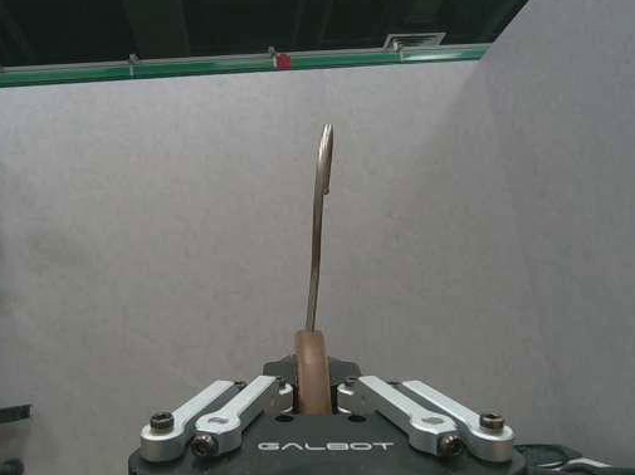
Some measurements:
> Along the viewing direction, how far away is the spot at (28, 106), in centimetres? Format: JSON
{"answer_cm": 164.1}
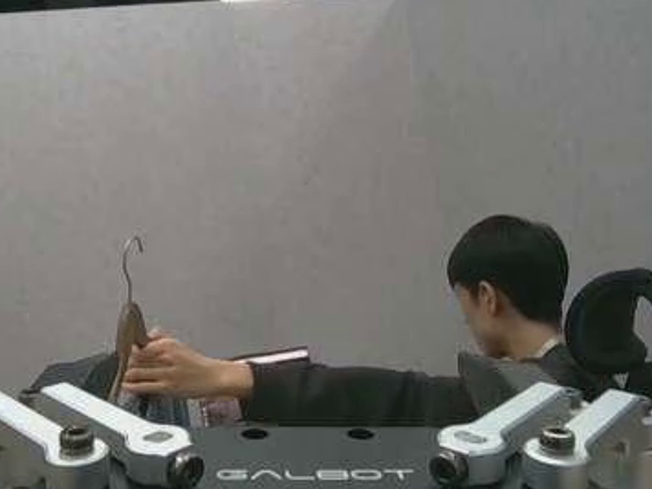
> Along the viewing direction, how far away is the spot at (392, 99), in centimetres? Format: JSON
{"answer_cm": 254.3}
